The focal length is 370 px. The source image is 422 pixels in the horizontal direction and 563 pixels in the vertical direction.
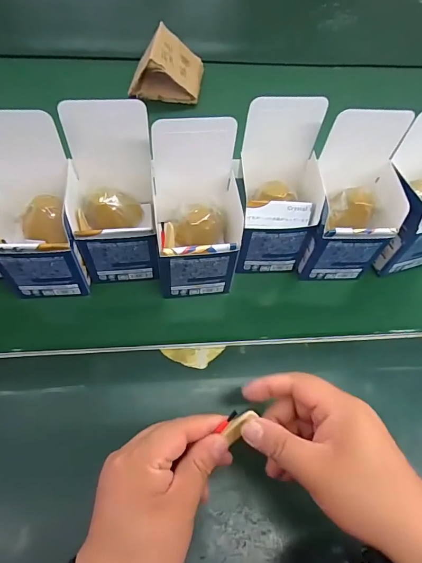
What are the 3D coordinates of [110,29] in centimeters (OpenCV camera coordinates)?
(-22.5, -56.3, 82.1)

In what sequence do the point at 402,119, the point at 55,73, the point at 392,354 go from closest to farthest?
the point at 402,119 → the point at 392,354 → the point at 55,73

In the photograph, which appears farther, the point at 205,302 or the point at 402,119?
the point at 205,302

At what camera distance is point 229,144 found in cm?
36.2

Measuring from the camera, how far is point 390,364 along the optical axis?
411mm

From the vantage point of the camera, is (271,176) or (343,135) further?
(271,176)

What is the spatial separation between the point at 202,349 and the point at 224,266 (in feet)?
0.315

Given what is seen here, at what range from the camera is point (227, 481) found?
0.344 meters

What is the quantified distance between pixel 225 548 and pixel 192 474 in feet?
0.369

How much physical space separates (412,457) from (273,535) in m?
0.162

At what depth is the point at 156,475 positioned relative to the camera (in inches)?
9.79

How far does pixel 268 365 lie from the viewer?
1.335 ft

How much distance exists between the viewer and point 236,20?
86.2cm

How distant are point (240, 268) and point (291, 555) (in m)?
0.292

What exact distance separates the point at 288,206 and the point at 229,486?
28.8 cm

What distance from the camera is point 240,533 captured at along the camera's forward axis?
1.074ft

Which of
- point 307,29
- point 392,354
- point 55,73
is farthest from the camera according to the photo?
point 307,29

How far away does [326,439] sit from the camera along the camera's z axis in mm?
256

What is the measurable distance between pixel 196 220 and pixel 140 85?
35.5 centimetres

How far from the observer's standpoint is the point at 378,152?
0.401 metres

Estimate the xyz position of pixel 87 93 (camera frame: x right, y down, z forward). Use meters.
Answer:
(-0.261, -0.396, 0.774)

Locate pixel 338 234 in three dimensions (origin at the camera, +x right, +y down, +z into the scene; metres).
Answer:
(0.133, -0.049, 0.382)

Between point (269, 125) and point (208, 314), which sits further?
point (208, 314)
